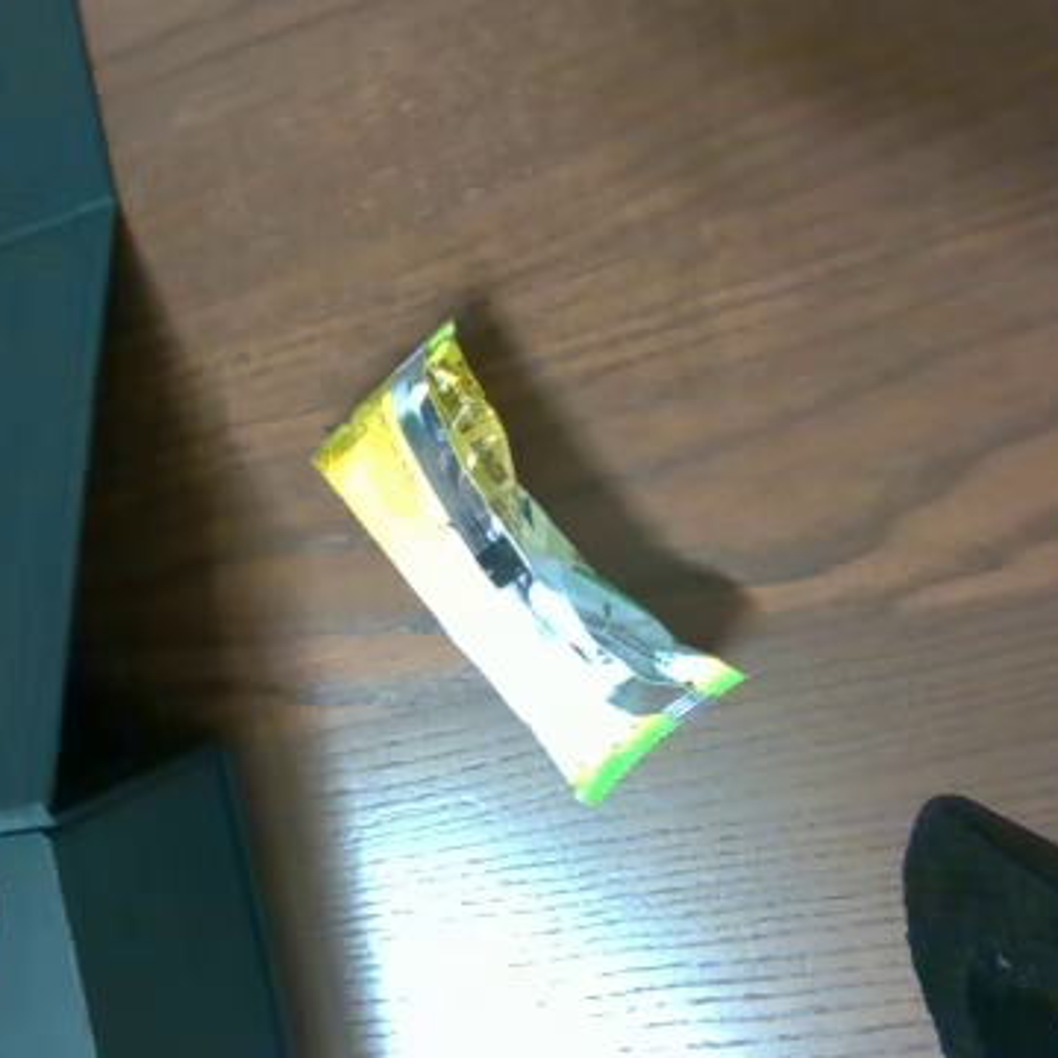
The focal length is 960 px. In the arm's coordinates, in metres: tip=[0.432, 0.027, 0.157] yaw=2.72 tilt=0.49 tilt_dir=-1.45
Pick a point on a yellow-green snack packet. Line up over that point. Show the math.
Yellow-green snack packet: pixel (586, 662)
Spot straight below the gripper: (584, 670)
Offset right in the image ≈ 0.000 m
Offset up in the image ≈ 0.002 m
Image right, in the arm's axes = (cos(yaw), sin(yaw)) = (cos(2.72), sin(2.72)) = (-0.912, 0.409)
Image up, in the arm's axes = (-sin(yaw), cos(yaw)) = (-0.409, -0.912)
Move = offset right × image right + offset up × image up = 0.000 × (-0.912, 0.409) + 0.002 × (-0.409, -0.912) = (-0.001, -0.002) m
New position = tip + move = (0.432, 0.027) + (-0.001, -0.002) = (0.431, 0.025) m
Distance to move = √((-0.001)² + (-0.002)²) = 0.002 m
Already lined up (within 0.02 m)? 0.002 < 0.02, so yes
